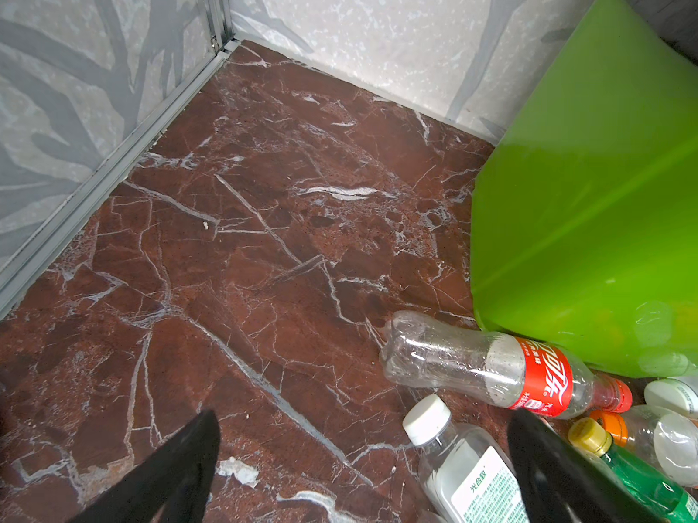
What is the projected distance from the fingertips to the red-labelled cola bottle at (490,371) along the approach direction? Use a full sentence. Counting only the direction the gripper points, the red-labelled cola bottle at (490,371) is ahead of the jaw tips by 0.123m.
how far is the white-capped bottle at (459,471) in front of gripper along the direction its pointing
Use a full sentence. Only counting the approach direction, the white-capped bottle at (459,471) is forward of the fingertip plane by 0.072m.
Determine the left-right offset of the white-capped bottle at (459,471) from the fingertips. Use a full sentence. The left-right offset of the white-capped bottle at (459,471) with respect to the end effector is 0.075m to the right.
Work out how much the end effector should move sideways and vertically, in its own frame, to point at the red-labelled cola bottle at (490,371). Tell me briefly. Shift 0.111m to the right and 0.105m down.
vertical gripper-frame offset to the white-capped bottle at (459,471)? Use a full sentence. In the eye-in-hand camera, the up/down gap between the gripper's aim and the white-capped bottle at (459,471) is 0.150m down.
